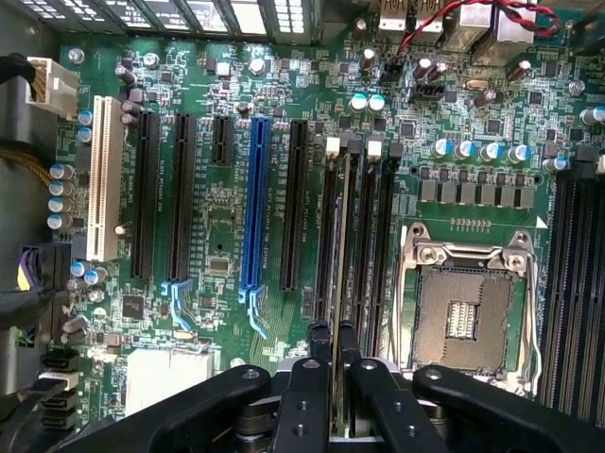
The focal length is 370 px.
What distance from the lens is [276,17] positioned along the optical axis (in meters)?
0.174

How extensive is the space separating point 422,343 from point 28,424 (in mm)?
223

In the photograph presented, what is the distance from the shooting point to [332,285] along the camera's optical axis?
0.668 ft

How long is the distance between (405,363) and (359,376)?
0.366 ft

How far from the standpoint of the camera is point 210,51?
20.2 centimetres

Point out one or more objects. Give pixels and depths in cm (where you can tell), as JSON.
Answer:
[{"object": "ram", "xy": [337, 237]}, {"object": "processor socket", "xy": [463, 306], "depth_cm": 20.2}]

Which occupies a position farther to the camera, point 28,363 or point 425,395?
point 28,363

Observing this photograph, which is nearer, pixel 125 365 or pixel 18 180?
pixel 18 180

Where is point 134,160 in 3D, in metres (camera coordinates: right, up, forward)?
(-0.093, 0.039, 0.206)

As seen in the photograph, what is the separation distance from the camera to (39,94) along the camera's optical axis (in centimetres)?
17.9

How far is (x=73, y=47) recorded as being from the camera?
0.204 m

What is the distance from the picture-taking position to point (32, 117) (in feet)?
0.645

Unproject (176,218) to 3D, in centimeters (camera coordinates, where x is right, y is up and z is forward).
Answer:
(-6.7, 0.7, 19.7)

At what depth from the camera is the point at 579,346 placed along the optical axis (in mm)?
200

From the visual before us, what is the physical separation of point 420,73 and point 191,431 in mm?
190

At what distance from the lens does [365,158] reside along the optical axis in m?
0.198

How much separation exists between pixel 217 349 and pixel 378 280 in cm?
9.8
